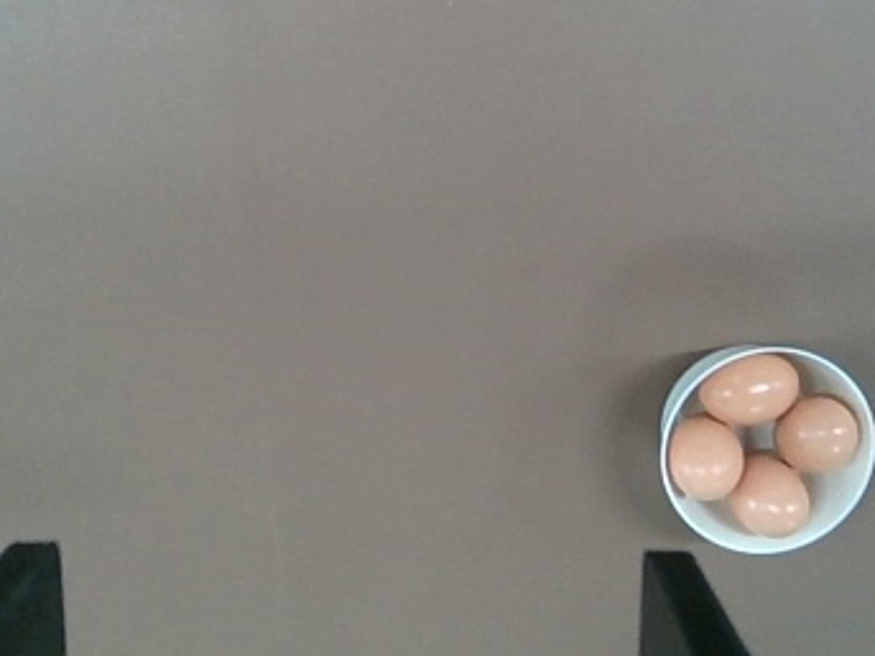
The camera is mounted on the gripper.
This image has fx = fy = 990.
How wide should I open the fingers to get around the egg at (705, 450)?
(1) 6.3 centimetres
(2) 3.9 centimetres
2

